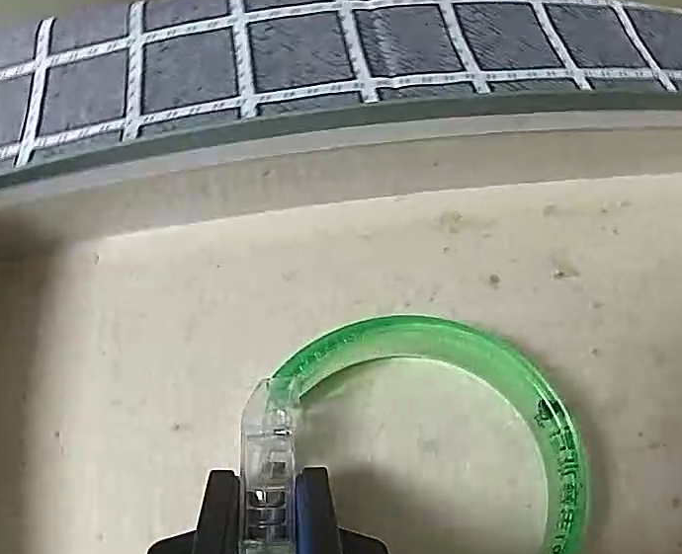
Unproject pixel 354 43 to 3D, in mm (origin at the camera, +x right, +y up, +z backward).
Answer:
(6, 83, -207)

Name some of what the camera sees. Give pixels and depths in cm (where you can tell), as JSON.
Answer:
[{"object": "tray", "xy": [561, 248], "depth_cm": 15.9}, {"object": "green bangle", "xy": [463, 446]}]

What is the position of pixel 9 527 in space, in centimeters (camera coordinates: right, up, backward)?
(-7.8, -5.9, -12.1)

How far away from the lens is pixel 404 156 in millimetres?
155

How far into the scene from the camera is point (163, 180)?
148 millimetres

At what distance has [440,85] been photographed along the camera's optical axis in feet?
0.66

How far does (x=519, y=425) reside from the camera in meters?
0.14

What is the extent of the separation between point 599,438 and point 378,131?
91 millimetres

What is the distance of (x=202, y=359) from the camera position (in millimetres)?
143

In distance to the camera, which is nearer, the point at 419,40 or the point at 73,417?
the point at 73,417

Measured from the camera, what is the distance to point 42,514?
4.85 inches

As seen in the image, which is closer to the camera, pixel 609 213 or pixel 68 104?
pixel 609 213

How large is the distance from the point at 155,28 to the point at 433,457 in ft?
0.60

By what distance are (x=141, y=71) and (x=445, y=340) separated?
0.14 metres

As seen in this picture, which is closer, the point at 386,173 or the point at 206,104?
the point at 386,173

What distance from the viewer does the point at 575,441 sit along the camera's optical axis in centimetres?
12.6

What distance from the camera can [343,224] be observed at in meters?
0.16

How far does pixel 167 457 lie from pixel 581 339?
0.10m
